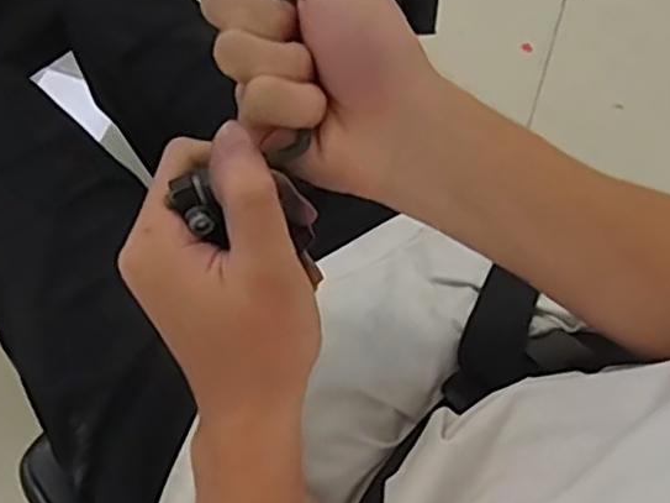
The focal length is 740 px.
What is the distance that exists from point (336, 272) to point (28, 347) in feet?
0.686

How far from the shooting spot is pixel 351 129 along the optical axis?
279 millimetres

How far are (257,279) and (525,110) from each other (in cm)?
99.0

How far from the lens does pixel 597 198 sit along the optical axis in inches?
12.43

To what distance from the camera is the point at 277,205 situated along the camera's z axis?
0.270 metres

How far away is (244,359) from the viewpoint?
0.915 ft

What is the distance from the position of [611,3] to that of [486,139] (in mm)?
1030

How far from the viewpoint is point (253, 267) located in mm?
271

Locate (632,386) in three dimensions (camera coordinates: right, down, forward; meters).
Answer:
(0.136, 0.060, 0.334)

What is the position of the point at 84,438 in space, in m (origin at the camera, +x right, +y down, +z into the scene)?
(-0.153, 0.113, 0.479)

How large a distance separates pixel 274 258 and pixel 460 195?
8.2cm

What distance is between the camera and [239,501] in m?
0.292

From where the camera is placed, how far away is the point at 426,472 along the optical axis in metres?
0.314

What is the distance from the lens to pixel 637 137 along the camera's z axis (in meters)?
1.125

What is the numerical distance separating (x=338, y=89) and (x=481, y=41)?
1008 mm

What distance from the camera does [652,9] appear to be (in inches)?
45.91

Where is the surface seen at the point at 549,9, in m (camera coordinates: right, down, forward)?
(0.362, -0.408, 1.182)
